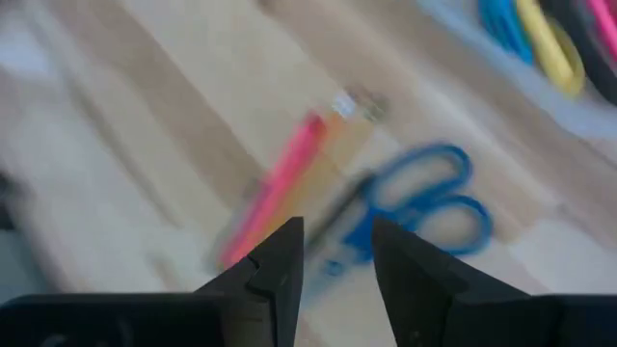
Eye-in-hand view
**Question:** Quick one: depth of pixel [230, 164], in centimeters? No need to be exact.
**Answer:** 26 centimeters

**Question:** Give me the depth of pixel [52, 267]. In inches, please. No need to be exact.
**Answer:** 12 inches

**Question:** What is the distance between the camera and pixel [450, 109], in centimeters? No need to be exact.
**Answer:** 21 centimeters

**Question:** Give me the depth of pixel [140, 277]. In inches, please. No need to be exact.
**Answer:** 11 inches

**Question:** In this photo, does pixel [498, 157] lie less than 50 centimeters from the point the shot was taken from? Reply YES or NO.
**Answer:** YES

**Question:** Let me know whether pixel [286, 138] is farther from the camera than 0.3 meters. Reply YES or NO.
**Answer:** NO

